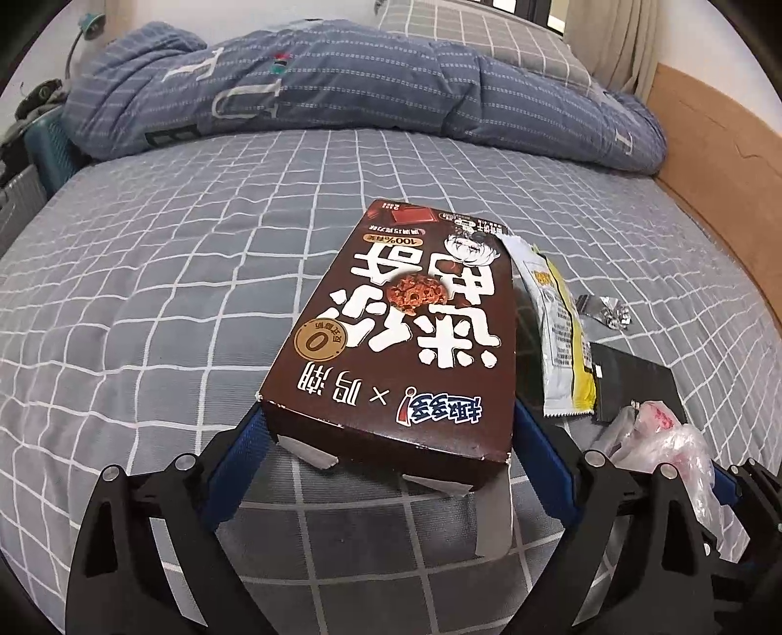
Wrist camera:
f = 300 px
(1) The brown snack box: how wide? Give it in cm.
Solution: To grasp the brown snack box, the gripper must open about 8.9 centimetres.
